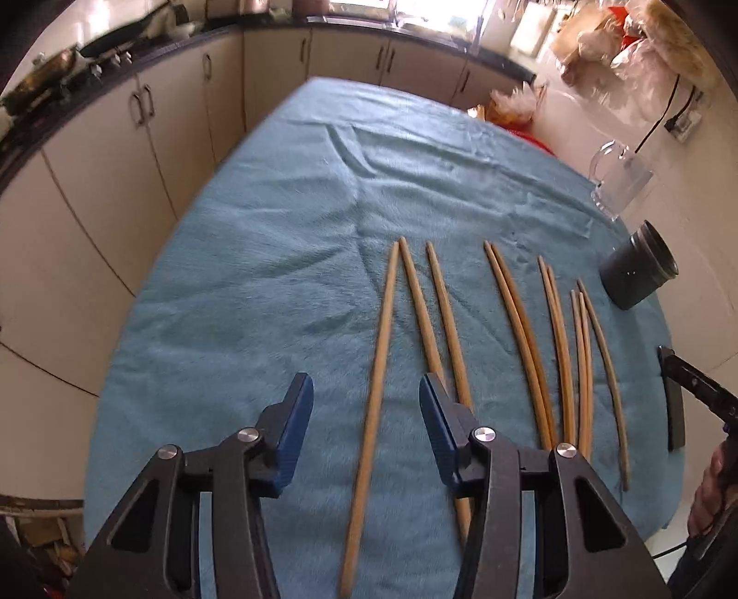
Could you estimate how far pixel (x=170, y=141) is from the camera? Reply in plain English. Roughly 28.9 inches from the viewpoint.
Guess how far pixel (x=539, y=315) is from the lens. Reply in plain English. The camera is 8.5 inches from pixel (x=539, y=315).
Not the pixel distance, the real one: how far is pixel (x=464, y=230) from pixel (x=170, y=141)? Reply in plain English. I get 43.4 inches.
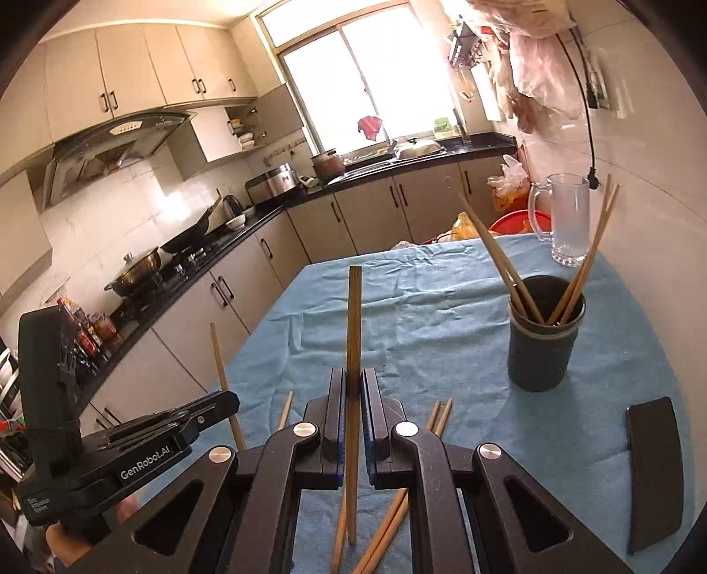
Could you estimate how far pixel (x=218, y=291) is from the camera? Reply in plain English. Roughly 45.1 inches from the viewpoint.
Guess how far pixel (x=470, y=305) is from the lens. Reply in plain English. The camera is 14.9 inches from pixel (x=470, y=305).
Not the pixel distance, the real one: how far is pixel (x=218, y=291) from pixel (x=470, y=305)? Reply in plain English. I get 43.1 inches.
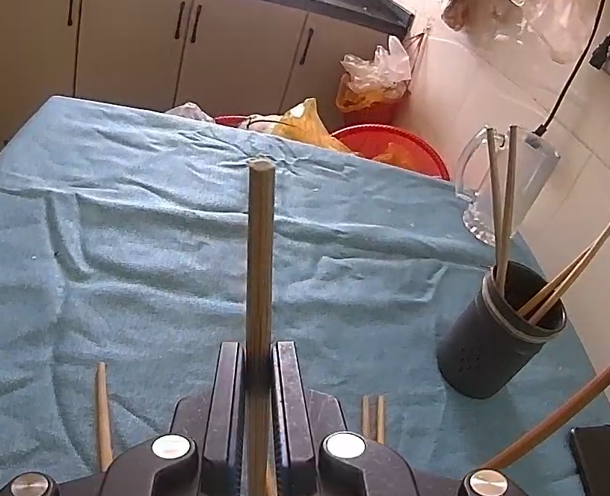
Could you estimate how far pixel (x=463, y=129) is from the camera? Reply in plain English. Roughly 40.8 inches from the viewpoint.
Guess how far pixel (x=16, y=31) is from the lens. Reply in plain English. The camera is 47.6 inches from pixel (x=16, y=31).
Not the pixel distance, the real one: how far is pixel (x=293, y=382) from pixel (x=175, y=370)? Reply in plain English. I get 9.1 inches.
